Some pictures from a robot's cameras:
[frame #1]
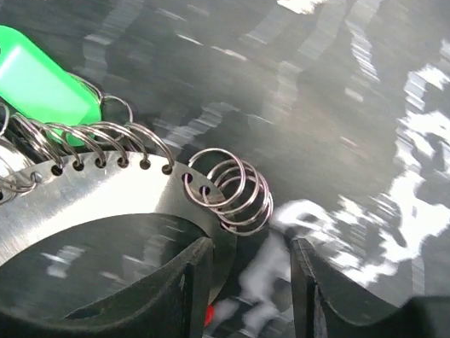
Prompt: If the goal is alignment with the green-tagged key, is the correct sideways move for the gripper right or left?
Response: left

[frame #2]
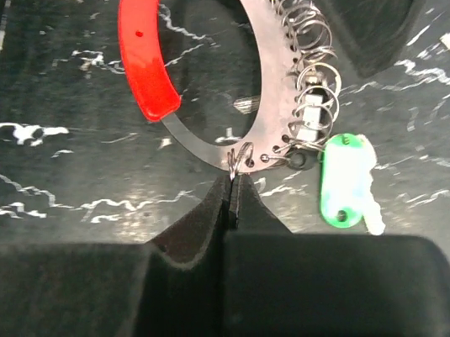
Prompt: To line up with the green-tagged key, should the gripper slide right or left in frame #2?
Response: right

